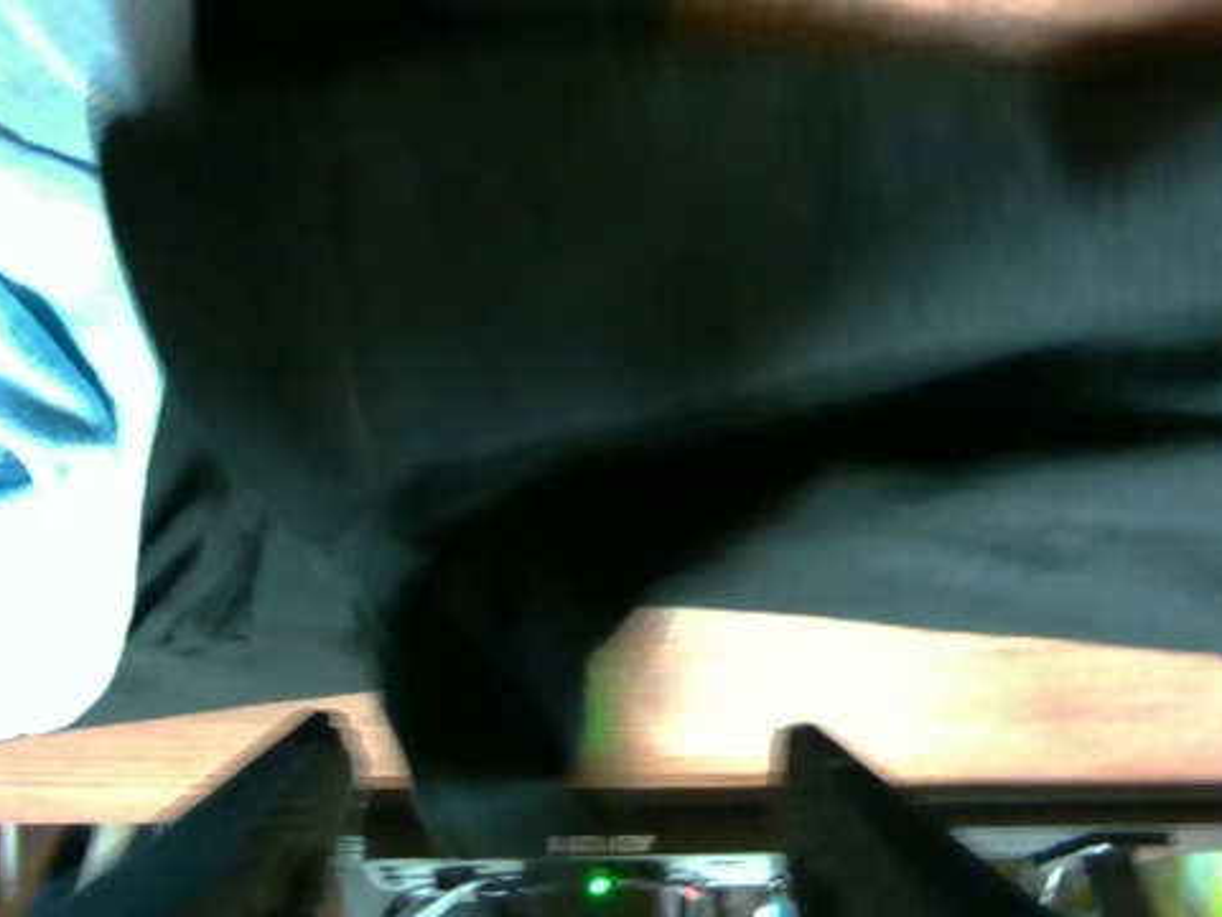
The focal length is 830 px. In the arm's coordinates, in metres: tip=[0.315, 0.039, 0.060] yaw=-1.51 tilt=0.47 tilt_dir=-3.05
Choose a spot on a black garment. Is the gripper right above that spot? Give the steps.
Black garment: at (871, 334)
Going straight down, the gripper lands at: (557, 393)
Gap right in the image ≈ 0.047 m
Gap up in the image ≈ 0.011 m
Image right, in the arm's axes = (cos(yaw), sin(yaw)) = (cos(-1.51), sin(-1.51)) = (0.061, -0.998)
Image up, in the arm's axes = (-sin(yaw), cos(yaw)) = (0.998, 0.061)
Move = gap right × image right + gap up × image up = 0.047 × (0.061, -0.998) + 0.011 × (0.998, 0.061) = (0.014, -0.046) m
Goal = tip + move = (0.315, 0.039) + (0.014, -0.046) = (0.329, -0.007) m
Length of the move = √(0.014² + (-0.046)²) = 0.048 m
Lined up (within 0.02 m)? 0.048 ≥ 0.02, so no
